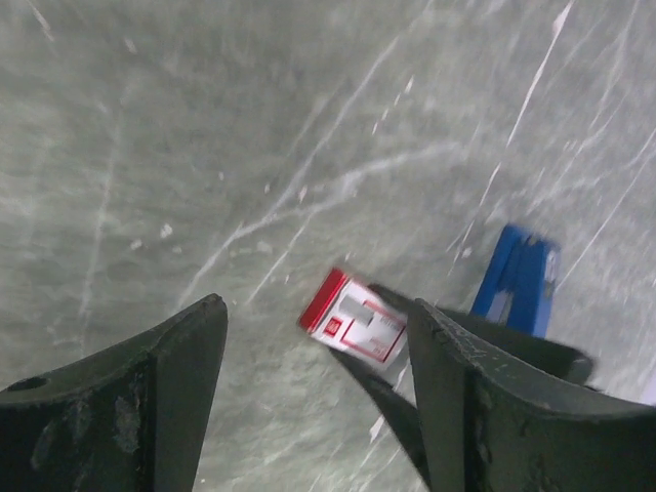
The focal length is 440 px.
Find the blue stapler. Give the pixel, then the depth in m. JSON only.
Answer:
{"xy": [520, 275], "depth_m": 0.314}

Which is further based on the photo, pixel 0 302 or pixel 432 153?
pixel 432 153

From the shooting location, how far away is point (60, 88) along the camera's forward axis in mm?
152

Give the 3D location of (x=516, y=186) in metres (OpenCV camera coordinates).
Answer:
(0.136, -0.043, 0.316)

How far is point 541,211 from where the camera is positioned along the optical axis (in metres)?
0.348

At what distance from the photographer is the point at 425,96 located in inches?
9.58

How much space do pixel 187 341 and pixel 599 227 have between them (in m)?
0.424

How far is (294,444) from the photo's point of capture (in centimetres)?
27.4

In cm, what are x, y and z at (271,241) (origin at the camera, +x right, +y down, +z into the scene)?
(-2.8, -0.2, 21.8)

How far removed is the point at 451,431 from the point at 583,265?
1.299ft

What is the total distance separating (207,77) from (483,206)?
8.03 inches

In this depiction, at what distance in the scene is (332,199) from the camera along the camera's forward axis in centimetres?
23.0

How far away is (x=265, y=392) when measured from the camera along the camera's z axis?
0.812 feet

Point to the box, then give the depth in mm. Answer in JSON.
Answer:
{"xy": [354, 321], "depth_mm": 248}

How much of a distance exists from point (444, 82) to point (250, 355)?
184mm

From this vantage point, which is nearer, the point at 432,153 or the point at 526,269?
the point at 432,153

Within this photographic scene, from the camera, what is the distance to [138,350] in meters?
0.093

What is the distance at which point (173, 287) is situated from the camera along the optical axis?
0.197 metres

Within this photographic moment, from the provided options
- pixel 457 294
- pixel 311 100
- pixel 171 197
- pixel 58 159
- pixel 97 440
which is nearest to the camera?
pixel 97 440
